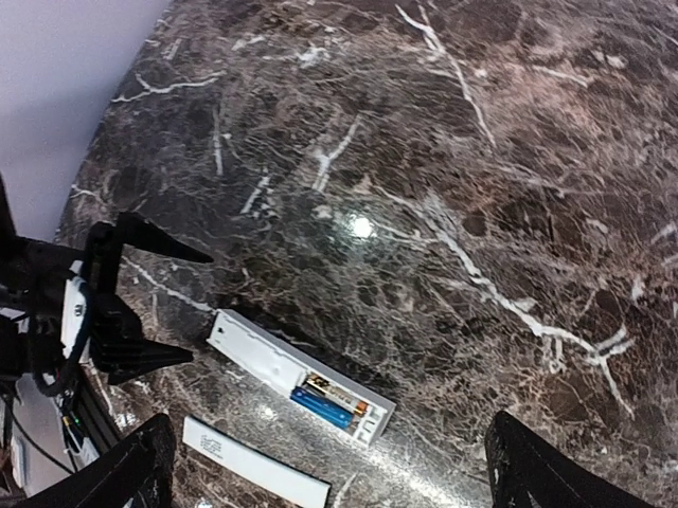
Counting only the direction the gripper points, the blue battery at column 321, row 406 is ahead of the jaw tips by 93 mm.
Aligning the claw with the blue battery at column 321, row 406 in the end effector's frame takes 6 mm left and 94 mm down.
